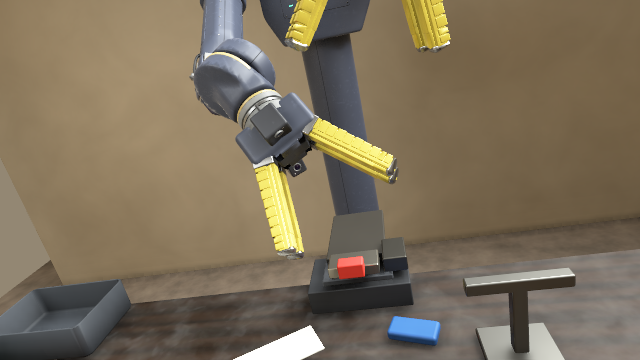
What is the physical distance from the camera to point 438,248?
1979mm

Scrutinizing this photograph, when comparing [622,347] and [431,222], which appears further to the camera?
[431,222]

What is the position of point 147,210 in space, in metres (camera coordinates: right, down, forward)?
(-0.912, 0.161, 2.156)

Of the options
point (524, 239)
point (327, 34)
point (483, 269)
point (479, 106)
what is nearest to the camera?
point (483, 269)

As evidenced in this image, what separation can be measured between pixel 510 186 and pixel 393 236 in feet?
1.96

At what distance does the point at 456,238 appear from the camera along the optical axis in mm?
2021

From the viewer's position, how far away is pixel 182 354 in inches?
19.99

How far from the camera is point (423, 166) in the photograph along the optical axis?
6.253 feet

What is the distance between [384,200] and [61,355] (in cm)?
159.6

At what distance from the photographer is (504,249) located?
73.32 inches

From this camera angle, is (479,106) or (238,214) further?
(238,214)

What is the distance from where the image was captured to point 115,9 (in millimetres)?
1798

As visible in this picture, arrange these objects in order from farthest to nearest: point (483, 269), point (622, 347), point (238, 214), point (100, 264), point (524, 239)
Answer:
point (100, 264)
point (238, 214)
point (524, 239)
point (483, 269)
point (622, 347)

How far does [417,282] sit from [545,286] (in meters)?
0.20

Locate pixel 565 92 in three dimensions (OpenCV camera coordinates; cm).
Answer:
(103.7, -37.0, 172.2)

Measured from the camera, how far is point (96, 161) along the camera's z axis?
208.2 centimetres

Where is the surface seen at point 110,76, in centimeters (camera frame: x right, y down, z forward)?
(-98.2, -48.5, 191.1)

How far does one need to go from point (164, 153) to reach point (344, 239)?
166.8 centimetres

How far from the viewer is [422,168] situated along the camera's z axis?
1910 mm

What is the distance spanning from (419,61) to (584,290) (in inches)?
56.02

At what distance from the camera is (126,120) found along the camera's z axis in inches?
78.07

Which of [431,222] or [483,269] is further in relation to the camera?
[431,222]

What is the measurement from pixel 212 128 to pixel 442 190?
44.73 inches
